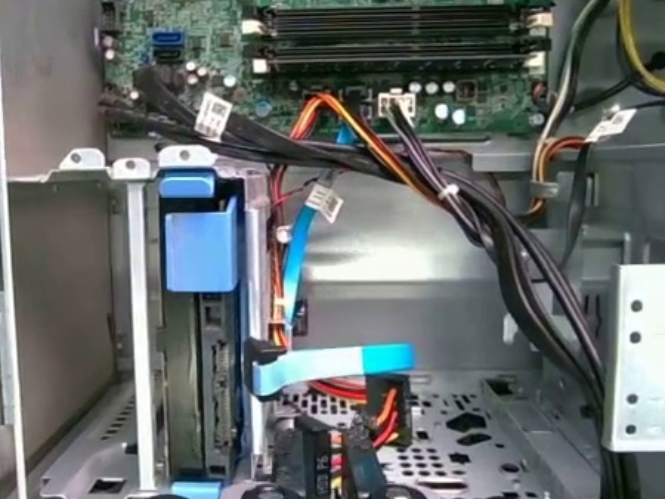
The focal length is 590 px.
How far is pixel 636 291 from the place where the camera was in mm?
189

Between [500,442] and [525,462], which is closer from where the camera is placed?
[525,462]

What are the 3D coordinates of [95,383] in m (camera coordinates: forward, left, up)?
(0.302, 0.125, -0.071)

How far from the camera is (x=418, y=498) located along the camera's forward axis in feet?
0.37

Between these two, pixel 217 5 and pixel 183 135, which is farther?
pixel 217 5

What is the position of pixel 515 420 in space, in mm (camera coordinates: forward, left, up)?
(315, -94, -88)

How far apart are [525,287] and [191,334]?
13.2 cm

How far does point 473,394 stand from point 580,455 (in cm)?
7.9

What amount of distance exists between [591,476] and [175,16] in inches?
11.93

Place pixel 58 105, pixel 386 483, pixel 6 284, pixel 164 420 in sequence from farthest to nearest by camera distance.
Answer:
1. pixel 58 105
2. pixel 164 420
3. pixel 6 284
4. pixel 386 483

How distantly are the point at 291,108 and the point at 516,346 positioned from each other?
0.635ft

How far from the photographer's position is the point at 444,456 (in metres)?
0.28

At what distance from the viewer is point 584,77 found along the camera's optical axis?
330 millimetres

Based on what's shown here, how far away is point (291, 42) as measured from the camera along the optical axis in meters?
0.31

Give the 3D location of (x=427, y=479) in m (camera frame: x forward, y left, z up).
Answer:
(0.257, -0.040, -0.098)

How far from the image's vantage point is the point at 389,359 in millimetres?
182

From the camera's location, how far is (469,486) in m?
0.25

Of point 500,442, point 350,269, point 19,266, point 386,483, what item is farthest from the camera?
point 350,269

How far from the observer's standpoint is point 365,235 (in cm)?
35.0

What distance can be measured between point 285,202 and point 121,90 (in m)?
0.11

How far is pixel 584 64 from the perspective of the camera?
1.076ft

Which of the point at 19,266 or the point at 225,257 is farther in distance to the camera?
the point at 19,266

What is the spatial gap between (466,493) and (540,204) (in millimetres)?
144
